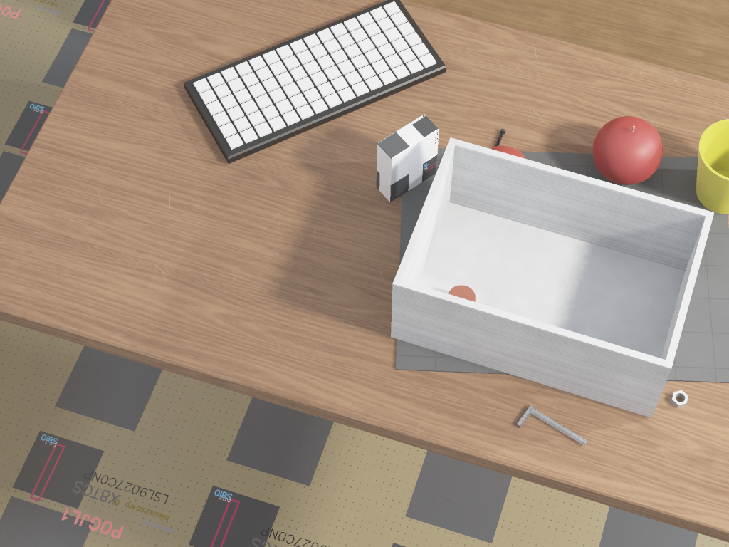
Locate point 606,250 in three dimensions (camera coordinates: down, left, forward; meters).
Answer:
(-0.027, -0.280, 1.699)

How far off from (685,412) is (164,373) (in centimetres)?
104.8

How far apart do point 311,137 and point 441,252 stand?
228 mm

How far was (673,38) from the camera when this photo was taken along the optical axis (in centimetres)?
208.8

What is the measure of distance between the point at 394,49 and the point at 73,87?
15.86 inches

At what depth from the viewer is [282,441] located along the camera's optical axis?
2.338 metres

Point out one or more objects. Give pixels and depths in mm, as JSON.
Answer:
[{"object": "nut", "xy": [679, 394], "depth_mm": 1607}, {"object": "hex key", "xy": [549, 422], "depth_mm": 1589}]

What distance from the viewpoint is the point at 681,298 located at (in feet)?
5.120

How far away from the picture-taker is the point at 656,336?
1642mm

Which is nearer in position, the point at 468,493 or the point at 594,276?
the point at 594,276

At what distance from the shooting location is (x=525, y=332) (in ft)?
5.024

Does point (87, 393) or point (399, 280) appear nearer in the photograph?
point (399, 280)

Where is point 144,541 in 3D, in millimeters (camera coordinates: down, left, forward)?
(413, 338, 2253)

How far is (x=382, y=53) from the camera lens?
1.831 m

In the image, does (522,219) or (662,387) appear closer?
(662,387)

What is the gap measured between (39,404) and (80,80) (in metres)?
0.726

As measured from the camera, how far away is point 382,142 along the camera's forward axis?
1.668 meters

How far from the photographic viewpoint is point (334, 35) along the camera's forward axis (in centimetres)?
184.8
